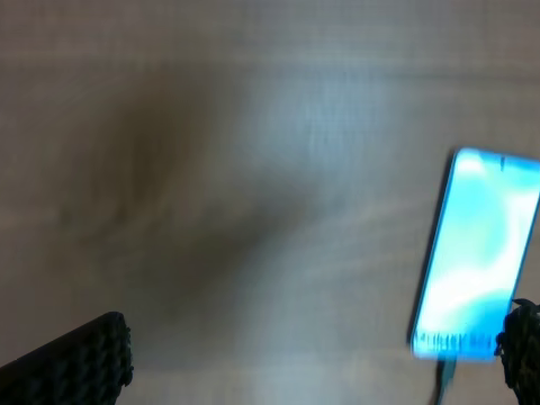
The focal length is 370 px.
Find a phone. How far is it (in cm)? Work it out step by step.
Pixel: (491, 195)
Edge pixels: (450, 358), (501, 155)
Apparent size = √((501 − 450)² + (358 − 155)²) = 209 px
Real size ≈ 15.9 cm
Depth = focal length × real size / apparent size = 370 × 15.9 / 209 = 28.1 cm
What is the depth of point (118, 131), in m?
0.229
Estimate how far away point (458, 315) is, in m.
0.277
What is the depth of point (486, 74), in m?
0.256
